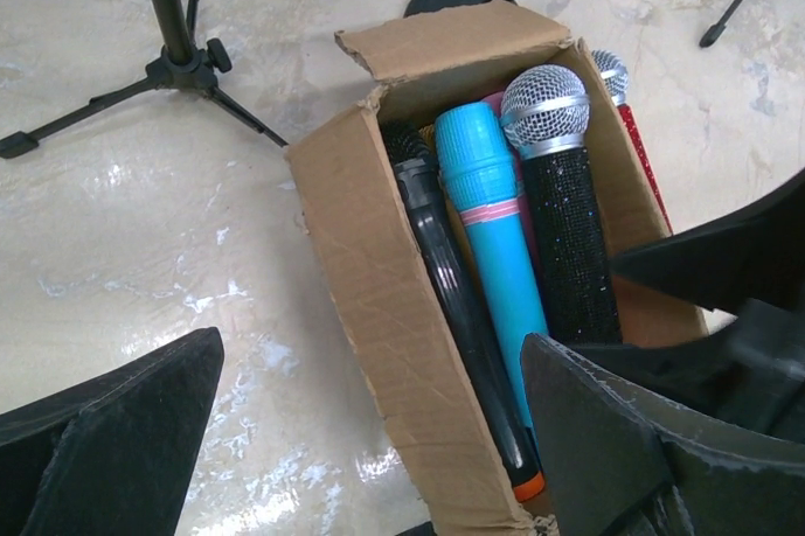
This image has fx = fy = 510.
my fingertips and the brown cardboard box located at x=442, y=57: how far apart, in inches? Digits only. 6.9
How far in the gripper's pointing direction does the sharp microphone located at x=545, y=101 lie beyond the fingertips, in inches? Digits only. 6.6
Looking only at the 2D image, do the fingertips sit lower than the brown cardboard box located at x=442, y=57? Yep
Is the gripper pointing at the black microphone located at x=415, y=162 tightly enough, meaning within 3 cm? Nope
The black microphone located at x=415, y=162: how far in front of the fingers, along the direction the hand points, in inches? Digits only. 6.4
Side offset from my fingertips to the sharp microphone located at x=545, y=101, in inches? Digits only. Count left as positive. -3.5
